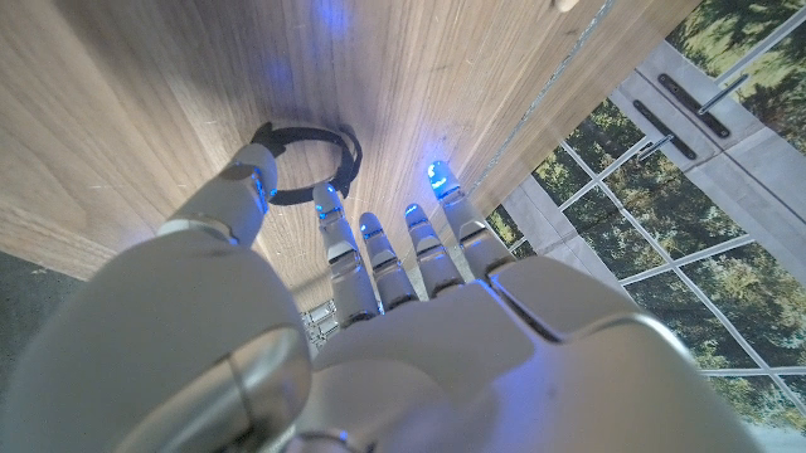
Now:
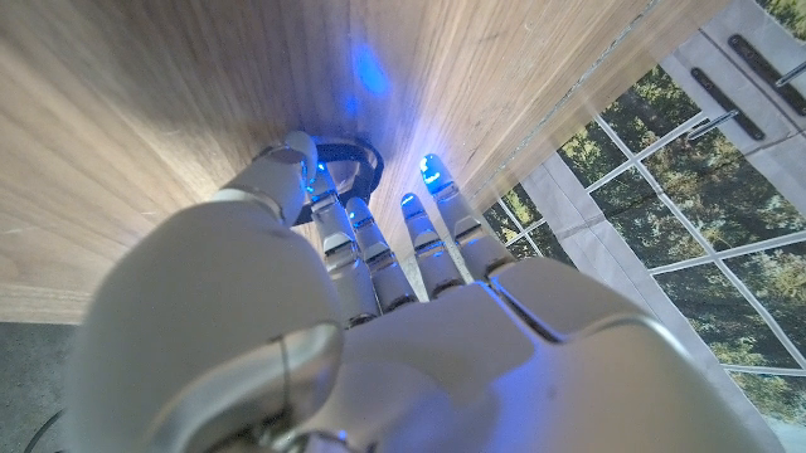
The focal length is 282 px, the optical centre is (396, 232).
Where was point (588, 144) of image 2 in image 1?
[557, 166]
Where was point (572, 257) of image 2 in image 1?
hidden
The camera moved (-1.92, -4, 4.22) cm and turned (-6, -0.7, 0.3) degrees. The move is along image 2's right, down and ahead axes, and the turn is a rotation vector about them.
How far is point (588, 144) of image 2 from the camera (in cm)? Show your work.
Same point in image 1: (557, 166)
Lens distortion: small
With the camera's turn undone = (557, 166) rotated by (6, 0.7, -0.3) degrees = (566, 132)
Shift in x = 566 − 588 = -22 px
Pixels from centre = 566 − 396 = 170 px
Depth = (focal length × move right − pixels from centre × move ahead) / shift = (282 × (-1.92) − 170 × 4.22) / (-22) = (-541.44 − 717.4) / (-22) = -1258.84 / (-22) = 57.2 cm
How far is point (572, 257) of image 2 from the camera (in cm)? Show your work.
Same point in image 1: hidden, so can't triangulate
Depth ≈ 73.8 cm
